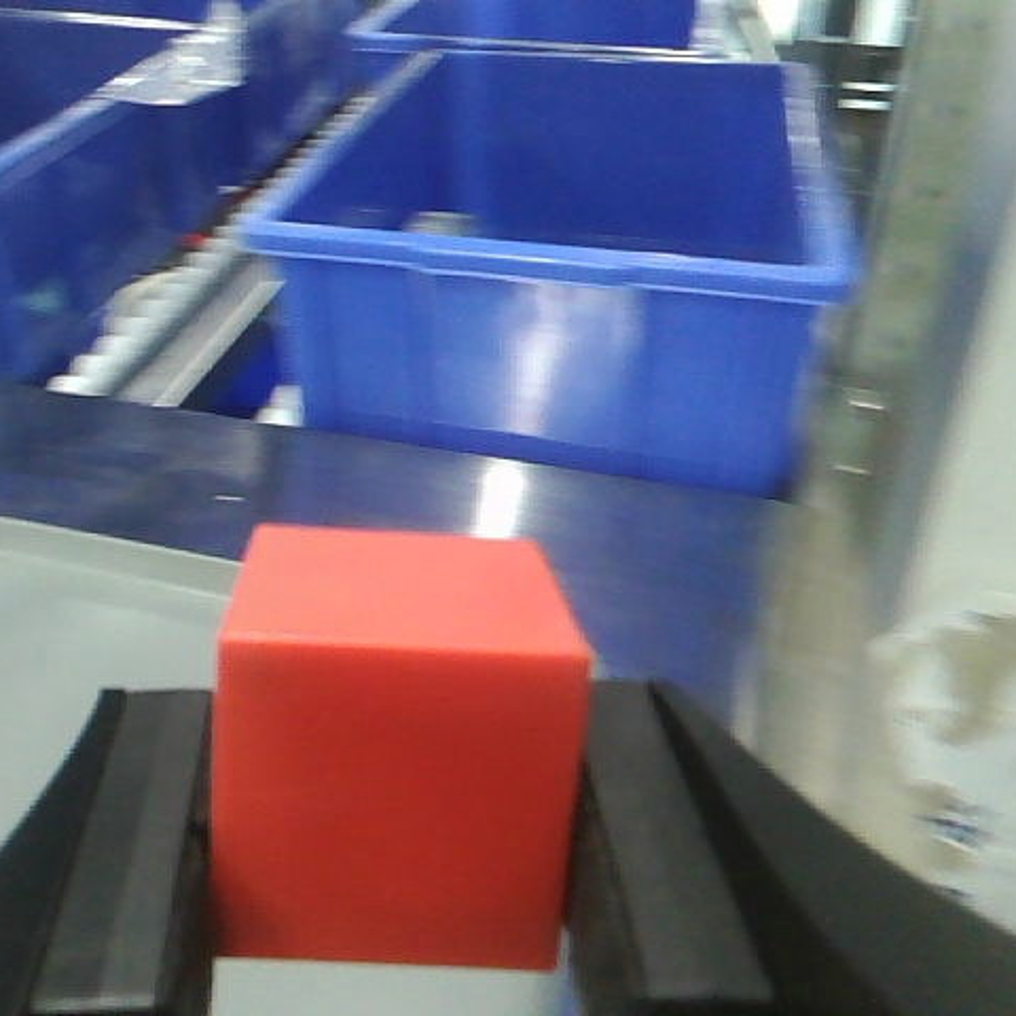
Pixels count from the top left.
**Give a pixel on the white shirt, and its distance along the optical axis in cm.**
not in this picture

